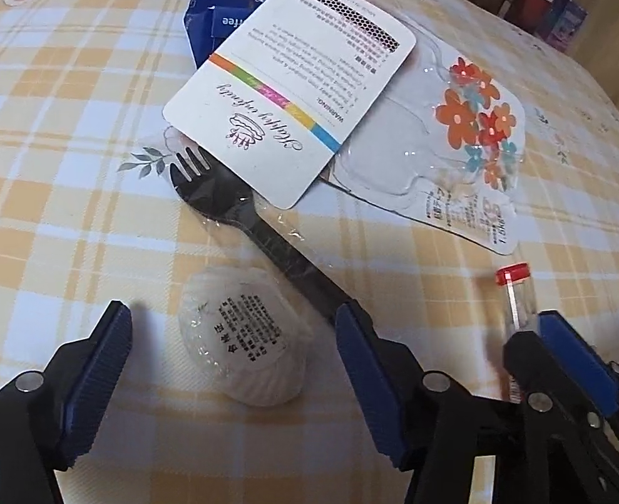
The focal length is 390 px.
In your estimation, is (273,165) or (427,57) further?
(427,57)

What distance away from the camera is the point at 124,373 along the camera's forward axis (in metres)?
0.11

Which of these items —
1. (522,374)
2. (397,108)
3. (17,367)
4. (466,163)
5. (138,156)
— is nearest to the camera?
(17,367)

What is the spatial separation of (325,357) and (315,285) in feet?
0.09

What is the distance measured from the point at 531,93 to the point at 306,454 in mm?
381

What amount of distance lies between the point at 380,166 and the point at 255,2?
0.482 feet

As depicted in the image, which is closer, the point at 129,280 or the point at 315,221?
the point at 129,280

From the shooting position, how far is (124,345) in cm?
10.5

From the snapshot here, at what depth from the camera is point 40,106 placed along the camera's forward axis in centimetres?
14.6

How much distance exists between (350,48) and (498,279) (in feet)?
0.39

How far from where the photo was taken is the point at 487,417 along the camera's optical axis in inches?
3.06

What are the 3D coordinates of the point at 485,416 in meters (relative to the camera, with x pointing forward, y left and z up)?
(0.078, -0.043, -0.039)

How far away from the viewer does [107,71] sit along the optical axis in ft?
0.56

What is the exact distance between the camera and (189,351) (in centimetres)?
12.0

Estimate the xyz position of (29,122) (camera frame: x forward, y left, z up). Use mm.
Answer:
(140, 132, 60)

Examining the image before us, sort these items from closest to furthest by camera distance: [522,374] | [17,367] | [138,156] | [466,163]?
1. [17,367]
2. [522,374]
3. [138,156]
4. [466,163]

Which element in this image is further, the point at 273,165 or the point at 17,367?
the point at 273,165

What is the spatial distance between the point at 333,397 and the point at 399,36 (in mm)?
158

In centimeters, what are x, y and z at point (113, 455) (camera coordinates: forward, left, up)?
(9.8, 5.7, -6.6)

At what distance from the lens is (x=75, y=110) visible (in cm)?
15.2

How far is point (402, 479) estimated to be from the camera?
0.12 m

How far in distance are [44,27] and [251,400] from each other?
0.25 meters

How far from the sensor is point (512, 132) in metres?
0.21
